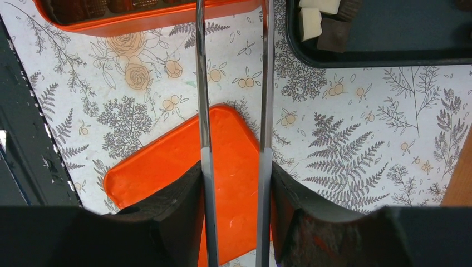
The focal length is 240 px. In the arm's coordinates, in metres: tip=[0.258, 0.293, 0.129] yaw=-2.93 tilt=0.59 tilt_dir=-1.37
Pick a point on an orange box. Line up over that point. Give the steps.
Orange box: at (122, 24)
Where the gripper would land: (237, 122)
Offset right in the picture ≈ -0.094 m
Offset up in the picture ≈ 0.093 m
Picture right, in the arm's axes = (cos(yaw), sin(yaw)) = (cos(-2.93), sin(-2.93)) = (-0.978, -0.210)
Picture up, in the arm's axes = (-sin(yaw), cos(yaw)) = (0.210, -0.978)
Move = offset right × picture right + offset up × picture up = -0.094 × (-0.978, -0.210) + 0.093 × (0.210, -0.978) = (0.111, -0.071) m
Goal = tip + move = (0.258, 0.293) + (0.111, -0.071) = (0.369, 0.222) m
Length of the move = √(0.111² + (-0.071)²) = 0.132 m
Lined up before the move (within 0.02 m)? 0.132 ≥ 0.02, so no
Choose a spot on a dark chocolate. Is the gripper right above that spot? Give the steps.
Dark chocolate: at (333, 38)
Where the gripper would land: (237, 122)
Offset right in the picture ≈ 0.091 m
Offset up in the picture ≈ 0.084 m
Picture right, in the arm's axes = (cos(yaw), sin(yaw)) = (cos(-2.93), sin(-2.93)) = (-0.978, -0.210)
Picture up, in the arm's axes = (-sin(yaw), cos(yaw)) = (0.210, -0.978)
Move = offset right × picture right + offset up × picture up = 0.091 × (-0.978, -0.210) + 0.084 × (0.210, -0.978) = (-0.071, -0.101) m
Goal = tip + move = (0.258, 0.293) + (-0.071, -0.101) = (0.187, 0.192) m
Length of the move = √((-0.071)² + (-0.101)²) = 0.123 m
Lined up (within 0.02 m)? 0.123 ≥ 0.02, so no
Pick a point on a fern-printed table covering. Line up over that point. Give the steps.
Fern-printed table covering: at (372, 123)
Where the gripper would land: (237, 122)
Offset right in the picture ≈ 0.153 m
Offset up in the picture ≈ -0.004 m
Picture right, in the arm's axes = (cos(yaw), sin(yaw)) = (cos(-2.93), sin(-2.93)) = (-0.978, -0.210)
Picture up, in the arm's axes = (-sin(yaw), cos(yaw)) = (0.210, -0.978)
Move = offset right × picture right + offset up × picture up = 0.153 × (-0.978, -0.210) + (-0.004) × (0.210, -0.978) = (-0.150, -0.028) m
Goal = tip + move = (0.258, 0.293) + (-0.150, -0.028) = (0.108, 0.265) m
Length of the move = √((-0.150)² + (-0.028)²) = 0.153 m
Lined up before the move (within 0.02 m)? 0.153 ≥ 0.02, so no
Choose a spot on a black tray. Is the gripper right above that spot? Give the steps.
Black tray: at (410, 33)
Where the gripper would land: (237, 122)
Offset right in the picture ≈ 0.176 m
Offset up in the picture ≈ 0.090 m
Picture right, in the arm's axes = (cos(yaw), sin(yaw)) = (cos(-2.93), sin(-2.93)) = (-0.978, -0.210)
Picture up, in the arm's axes = (-sin(yaw), cos(yaw)) = (0.210, -0.978)
Move = offset right × picture right + offset up × picture up = 0.176 × (-0.978, -0.210) + 0.090 × (0.210, -0.978) = (-0.153, -0.125) m
Goal = tip + move = (0.258, 0.293) + (-0.153, -0.125) = (0.105, 0.168) m
Length of the move = √((-0.153)² + (-0.125)²) = 0.198 m
Lined up (within 0.02 m)? 0.198 ≥ 0.02, so no
